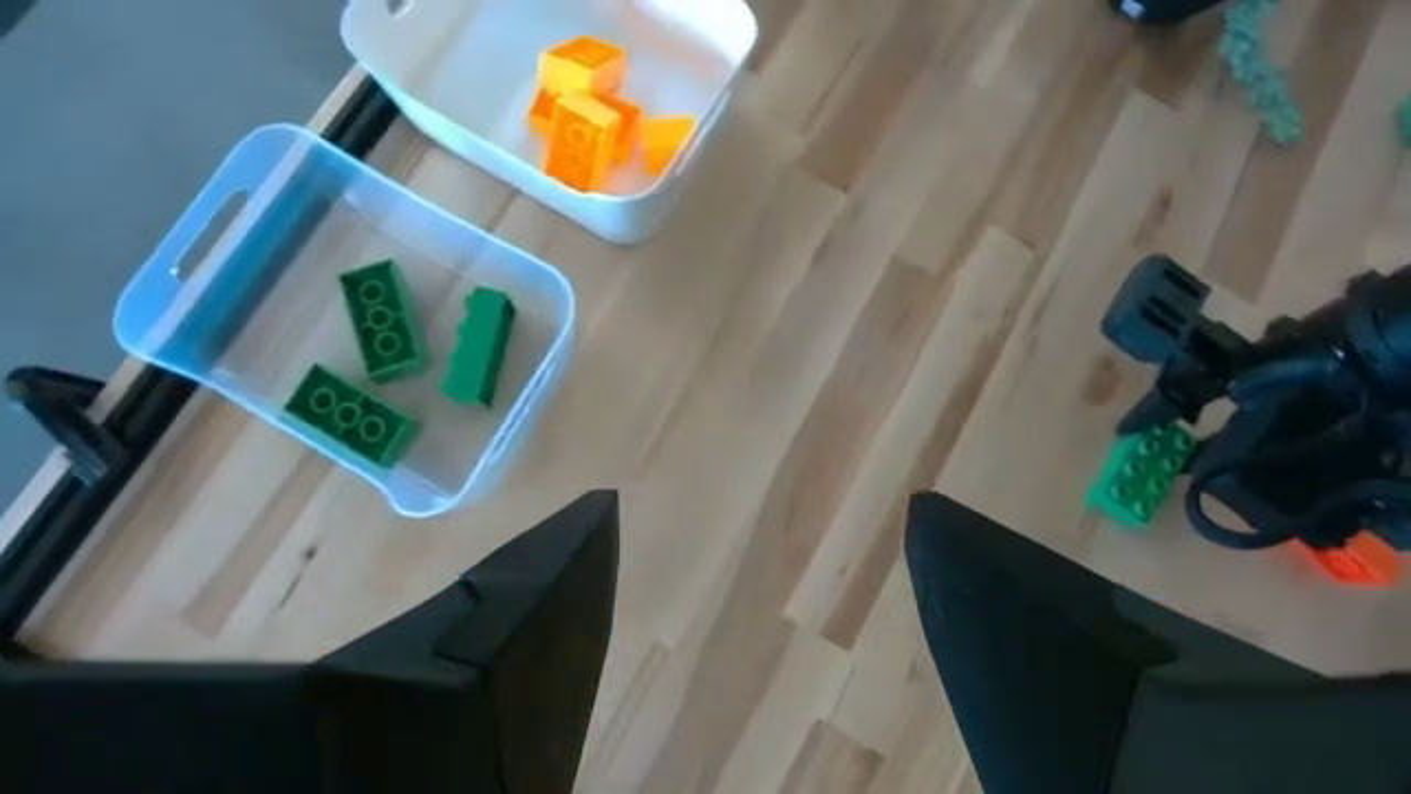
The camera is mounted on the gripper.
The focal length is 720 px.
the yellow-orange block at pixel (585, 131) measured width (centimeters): 3.9
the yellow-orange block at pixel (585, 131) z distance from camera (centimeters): 39.6
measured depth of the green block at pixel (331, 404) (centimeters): 39.4
